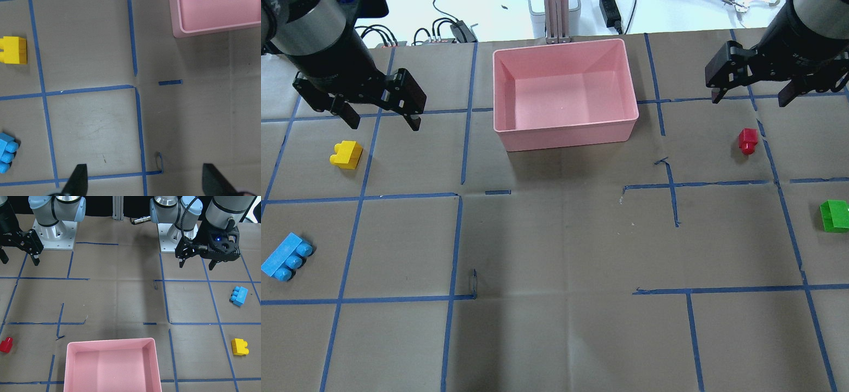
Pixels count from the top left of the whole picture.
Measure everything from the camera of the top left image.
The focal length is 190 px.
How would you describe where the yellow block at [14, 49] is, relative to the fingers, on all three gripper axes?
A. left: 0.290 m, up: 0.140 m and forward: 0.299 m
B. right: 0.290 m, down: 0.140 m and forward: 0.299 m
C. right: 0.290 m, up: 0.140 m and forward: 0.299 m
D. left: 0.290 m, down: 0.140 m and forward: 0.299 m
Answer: A
